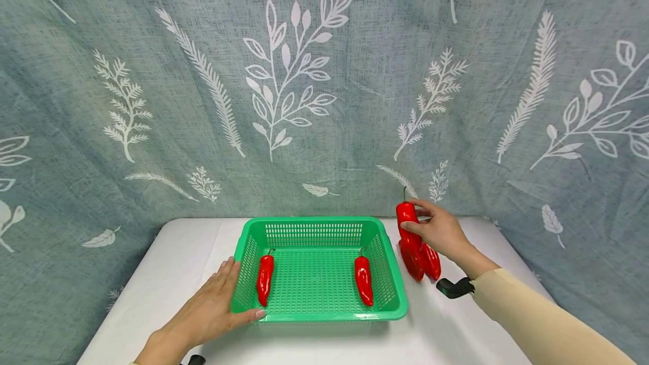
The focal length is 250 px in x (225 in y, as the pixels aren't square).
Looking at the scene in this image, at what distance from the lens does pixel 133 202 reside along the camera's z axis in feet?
2.048

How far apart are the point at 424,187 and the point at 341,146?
0.844 ft

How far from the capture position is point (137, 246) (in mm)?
652

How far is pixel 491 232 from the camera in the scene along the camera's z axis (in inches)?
29.06

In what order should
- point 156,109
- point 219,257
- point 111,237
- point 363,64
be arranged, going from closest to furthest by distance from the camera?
point 363,64 < point 156,109 < point 111,237 < point 219,257

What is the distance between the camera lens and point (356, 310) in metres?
0.553

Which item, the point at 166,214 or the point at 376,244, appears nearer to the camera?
the point at 376,244

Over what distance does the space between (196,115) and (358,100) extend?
32.8 cm

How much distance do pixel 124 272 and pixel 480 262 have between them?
783mm

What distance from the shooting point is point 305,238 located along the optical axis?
0.680m

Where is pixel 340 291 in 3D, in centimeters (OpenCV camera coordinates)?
(5.4, 28.4, 58.5)

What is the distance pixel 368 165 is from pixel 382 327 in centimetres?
39.7

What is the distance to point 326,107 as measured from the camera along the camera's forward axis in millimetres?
514

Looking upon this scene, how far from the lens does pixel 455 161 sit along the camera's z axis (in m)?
0.629

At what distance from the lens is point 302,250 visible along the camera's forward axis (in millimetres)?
679

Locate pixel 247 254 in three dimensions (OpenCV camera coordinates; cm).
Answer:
(-16.3, 18.7, 58.5)

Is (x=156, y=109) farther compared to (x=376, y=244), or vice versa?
(x=376, y=244)

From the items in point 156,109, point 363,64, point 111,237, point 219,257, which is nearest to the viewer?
point 363,64

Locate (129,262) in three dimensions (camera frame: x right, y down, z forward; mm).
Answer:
(-479, 228, 641)

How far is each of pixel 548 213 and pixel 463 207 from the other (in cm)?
20.0

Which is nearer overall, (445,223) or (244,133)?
(445,223)

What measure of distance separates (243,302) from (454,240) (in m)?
0.432

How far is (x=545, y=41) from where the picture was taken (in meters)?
0.421
